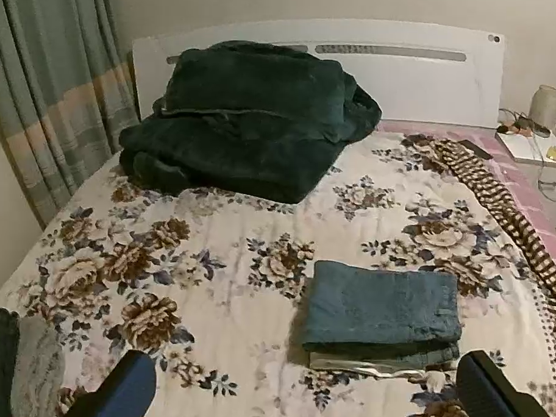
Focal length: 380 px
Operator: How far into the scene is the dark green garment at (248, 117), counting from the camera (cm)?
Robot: Relative to the camera, the dark green garment at (248, 117) sits at a depth of 126.4 centimetres.
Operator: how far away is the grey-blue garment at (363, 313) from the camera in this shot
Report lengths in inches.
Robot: From the viewpoint of this photo, the grey-blue garment at (363, 313) is 29.7 inches away.
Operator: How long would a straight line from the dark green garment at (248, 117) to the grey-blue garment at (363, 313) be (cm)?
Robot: The distance separating the dark green garment at (248, 117) and the grey-blue garment at (363, 313) is roughly 84.3 centimetres.
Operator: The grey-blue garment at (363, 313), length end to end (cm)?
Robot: End to end, the grey-blue garment at (363, 313) spans about 31.4 centimetres.
